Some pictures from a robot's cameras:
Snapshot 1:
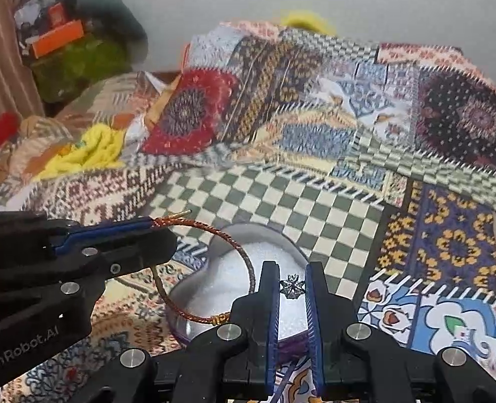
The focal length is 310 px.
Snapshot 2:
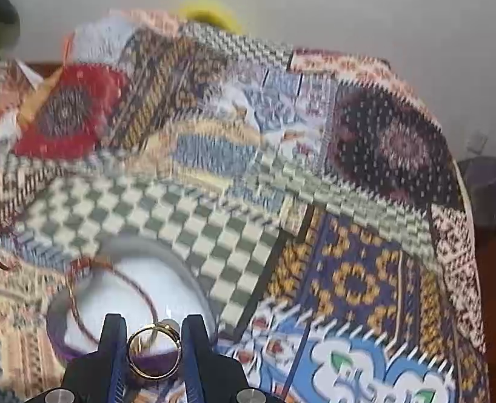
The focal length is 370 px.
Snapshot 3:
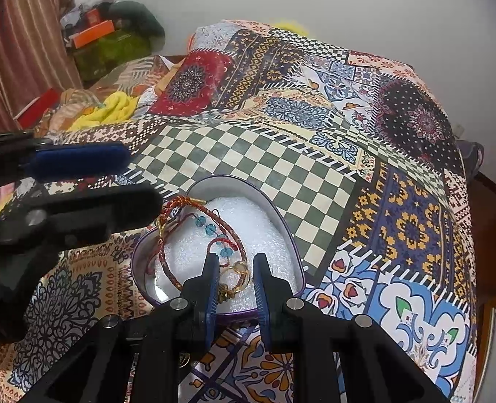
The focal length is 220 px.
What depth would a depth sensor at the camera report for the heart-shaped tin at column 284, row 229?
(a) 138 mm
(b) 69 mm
a

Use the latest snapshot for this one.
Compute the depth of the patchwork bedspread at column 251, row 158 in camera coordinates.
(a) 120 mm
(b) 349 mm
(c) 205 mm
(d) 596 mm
c

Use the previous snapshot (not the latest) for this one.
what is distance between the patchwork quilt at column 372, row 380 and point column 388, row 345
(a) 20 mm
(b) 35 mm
b

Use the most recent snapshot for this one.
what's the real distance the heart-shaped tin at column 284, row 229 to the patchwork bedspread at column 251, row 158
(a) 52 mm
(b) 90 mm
b

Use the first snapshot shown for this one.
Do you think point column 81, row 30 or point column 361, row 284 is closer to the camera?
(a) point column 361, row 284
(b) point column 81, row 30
a

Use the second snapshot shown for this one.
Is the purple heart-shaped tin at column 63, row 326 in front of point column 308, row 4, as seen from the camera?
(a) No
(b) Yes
b

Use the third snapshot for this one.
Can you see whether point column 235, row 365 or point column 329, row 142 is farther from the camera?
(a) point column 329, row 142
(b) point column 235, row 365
a

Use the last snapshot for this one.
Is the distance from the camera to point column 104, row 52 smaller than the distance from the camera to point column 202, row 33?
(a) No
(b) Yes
a

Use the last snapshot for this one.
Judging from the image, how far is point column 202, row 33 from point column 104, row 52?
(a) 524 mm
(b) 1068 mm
b

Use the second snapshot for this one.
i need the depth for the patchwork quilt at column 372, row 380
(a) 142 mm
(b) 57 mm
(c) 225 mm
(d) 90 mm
c

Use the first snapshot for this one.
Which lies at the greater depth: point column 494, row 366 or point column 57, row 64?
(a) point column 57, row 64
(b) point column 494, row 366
a

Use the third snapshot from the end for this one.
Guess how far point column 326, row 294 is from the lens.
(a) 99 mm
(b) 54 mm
a

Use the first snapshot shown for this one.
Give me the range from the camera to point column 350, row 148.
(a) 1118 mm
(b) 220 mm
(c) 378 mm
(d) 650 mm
c

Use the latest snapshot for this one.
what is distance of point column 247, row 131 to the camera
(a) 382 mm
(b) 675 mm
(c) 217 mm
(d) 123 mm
c

